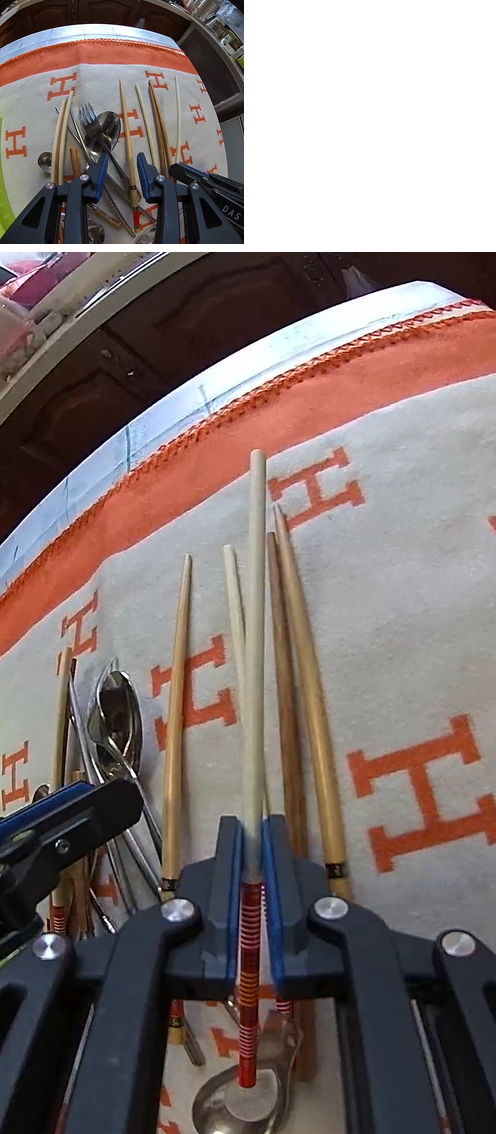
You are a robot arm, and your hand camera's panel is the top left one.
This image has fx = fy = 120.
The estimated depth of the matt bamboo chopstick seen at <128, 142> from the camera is 0.15 m.
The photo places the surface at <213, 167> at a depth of 0.19 m.
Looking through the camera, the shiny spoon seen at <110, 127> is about 0.14 m away.
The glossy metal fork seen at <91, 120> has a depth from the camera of 0.14 m.
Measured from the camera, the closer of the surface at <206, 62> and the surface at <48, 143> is the surface at <48, 143>.
